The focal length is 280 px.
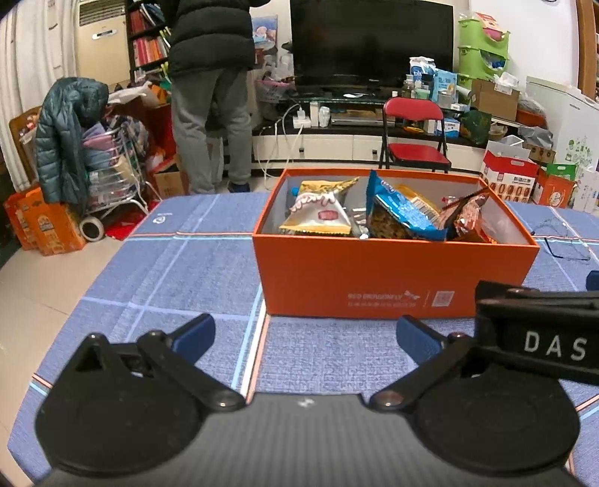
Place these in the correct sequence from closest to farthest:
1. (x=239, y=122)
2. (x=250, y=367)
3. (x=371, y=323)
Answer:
(x=250, y=367) < (x=371, y=323) < (x=239, y=122)

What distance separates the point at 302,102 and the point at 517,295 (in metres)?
1.577

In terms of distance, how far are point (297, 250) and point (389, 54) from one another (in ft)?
5.490

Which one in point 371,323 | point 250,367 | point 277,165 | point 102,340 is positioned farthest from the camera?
point 277,165

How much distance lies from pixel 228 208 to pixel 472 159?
1.422 m

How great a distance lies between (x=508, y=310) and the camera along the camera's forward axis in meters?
0.080

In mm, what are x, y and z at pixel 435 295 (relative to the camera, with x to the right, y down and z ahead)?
(123, 43, 249)

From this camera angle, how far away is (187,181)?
135.2 cm

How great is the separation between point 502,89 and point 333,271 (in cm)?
173.4

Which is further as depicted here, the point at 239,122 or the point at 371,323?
the point at 239,122

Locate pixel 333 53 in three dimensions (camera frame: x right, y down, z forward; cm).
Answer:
(15.0, -119.3, 138.5)

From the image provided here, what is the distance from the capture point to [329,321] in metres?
0.283

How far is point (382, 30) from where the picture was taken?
1.233m

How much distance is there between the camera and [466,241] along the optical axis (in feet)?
0.727

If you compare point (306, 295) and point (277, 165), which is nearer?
point (306, 295)

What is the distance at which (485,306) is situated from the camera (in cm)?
9.2

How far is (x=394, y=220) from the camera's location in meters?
0.231

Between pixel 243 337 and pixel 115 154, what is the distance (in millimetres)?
1222

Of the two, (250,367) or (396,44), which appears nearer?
(250,367)

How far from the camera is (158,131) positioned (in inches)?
55.56

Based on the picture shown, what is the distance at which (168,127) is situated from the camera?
1.449 m

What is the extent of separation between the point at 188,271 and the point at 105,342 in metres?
0.300

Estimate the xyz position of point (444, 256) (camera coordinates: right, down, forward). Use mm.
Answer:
(117, 5, 220)
